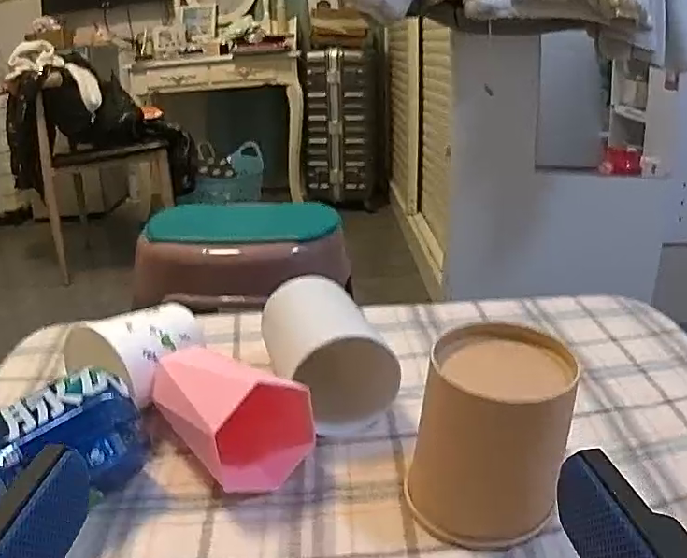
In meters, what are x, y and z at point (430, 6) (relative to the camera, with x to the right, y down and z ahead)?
(0.177, -0.546, 1.054)

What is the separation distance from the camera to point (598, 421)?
35.1 centimetres

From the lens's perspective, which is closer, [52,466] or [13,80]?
[52,466]

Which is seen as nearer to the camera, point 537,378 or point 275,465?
point 537,378

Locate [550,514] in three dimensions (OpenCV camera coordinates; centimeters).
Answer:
(11.0, 12.4, 27.3)

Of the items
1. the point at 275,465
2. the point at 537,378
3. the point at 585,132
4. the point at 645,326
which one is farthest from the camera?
the point at 585,132

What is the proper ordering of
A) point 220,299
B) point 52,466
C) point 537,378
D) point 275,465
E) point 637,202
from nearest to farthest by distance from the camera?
point 52,466, point 537,378, point 275,465, point 220,299, point 637,202

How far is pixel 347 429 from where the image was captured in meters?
0.35

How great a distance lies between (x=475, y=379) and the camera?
10.42 inches

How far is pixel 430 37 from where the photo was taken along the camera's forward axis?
1777mm

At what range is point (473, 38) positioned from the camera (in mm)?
1166

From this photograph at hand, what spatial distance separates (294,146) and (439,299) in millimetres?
1140

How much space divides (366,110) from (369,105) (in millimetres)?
28

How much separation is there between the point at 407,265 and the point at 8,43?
95.27 inches

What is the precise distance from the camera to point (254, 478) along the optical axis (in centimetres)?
29.5

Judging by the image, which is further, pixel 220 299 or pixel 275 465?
pixel 220 299

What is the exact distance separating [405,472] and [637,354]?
235mm

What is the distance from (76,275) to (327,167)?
113.0 centimetres

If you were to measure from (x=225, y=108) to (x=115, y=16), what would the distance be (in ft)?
2.60

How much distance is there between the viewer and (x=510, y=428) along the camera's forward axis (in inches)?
9.37

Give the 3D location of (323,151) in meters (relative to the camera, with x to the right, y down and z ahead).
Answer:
(-0.082, -0.541, 2.412)

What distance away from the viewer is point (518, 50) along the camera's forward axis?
117.9cm

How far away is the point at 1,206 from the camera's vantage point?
246.6cm
